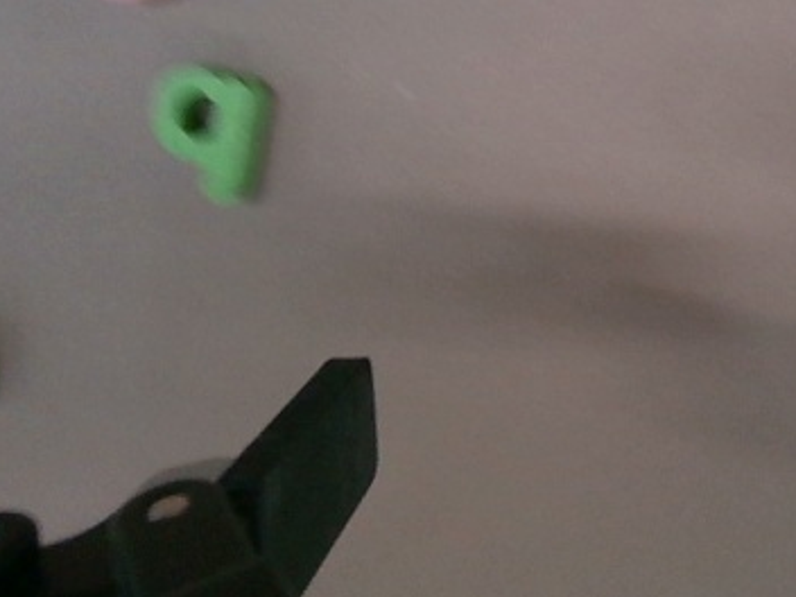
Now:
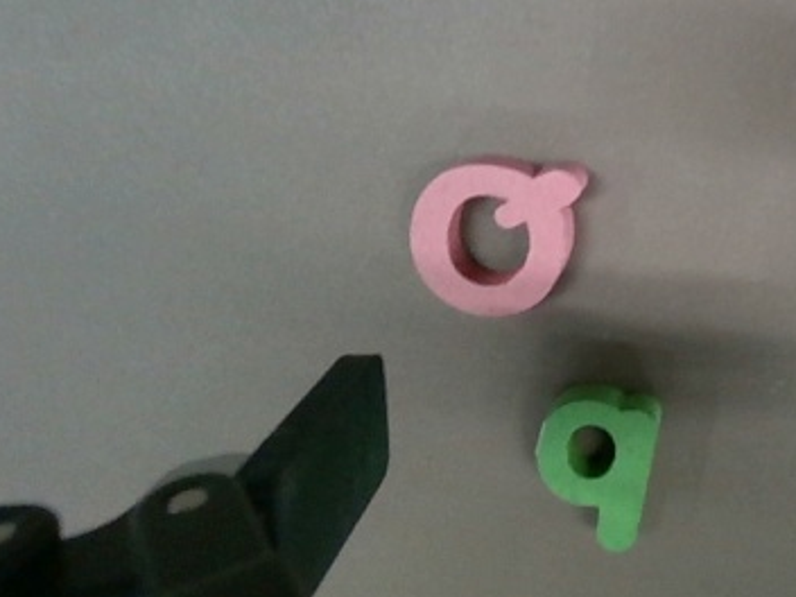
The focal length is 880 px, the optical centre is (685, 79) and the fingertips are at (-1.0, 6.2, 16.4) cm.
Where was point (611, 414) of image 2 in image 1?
[215, 84]
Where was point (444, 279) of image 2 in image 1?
out of view
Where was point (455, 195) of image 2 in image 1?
out of view
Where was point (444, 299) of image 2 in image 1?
out of view
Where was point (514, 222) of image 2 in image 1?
out of view
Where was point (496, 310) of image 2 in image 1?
out of view
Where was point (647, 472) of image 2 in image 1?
[248, 141]
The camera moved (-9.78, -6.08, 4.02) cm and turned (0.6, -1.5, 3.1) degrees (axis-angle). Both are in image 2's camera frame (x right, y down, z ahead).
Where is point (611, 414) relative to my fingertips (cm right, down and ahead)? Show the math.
In image 1: (215, 84)
Lens distortion: small
Corrected for the turn = (215, 84) rotated by (-0.6, 1.5, -3.1) degrees = (245, 118)
Disparity in x = 245 − 611 = -366 px
Pixels from centre = 245 − 685 = -440 px
Depth = (focal length × move right − pixels from centre × move ahead) / disparity = (880 × (-9.78) − (-440) × 4.02) / (-366) = (-8606.4 − (-1768.8)) / (-366) = -6837.6 / (-366) = 18.7 cm
Right of the camera = (x − centre x) × depth / focal length = (611 − 685) × 18.7 / 880 = -1.6 cm
Down from the camera = (y − centre y) × depth / focal length = (414 − 79) × 18.7 / 880 = 7.1 cm
From the fingertips = (right, down, depth) − fingertips = (-1.6, 7.1, 18.7) − (-1.0, 6.2, 16.4) = (-0.6, 0.9, 2.3) cm
Would closing now pinch that exact spot? no
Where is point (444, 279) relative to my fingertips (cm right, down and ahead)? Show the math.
In image 1: out of view, so can't triangulate
Depth ≈ 18.1 cm
Right of the camera = (x − centre x) × depth / focal length = (444 − 685) × 18.1 / 880 = -5.0 cm
Down from the camera = (y − centre y) × depth / focal length = (279 − 79) × 18.1 / 880 = 4.1 cm
From the fingertips = (right, down, depth) − fingertips = (-5.0, 4.1, 18.1) − (-1.0, 6.2, 16.4) = (-4.0, -2.1, 1.7) cm
Would closing now pinch that exact spot? no
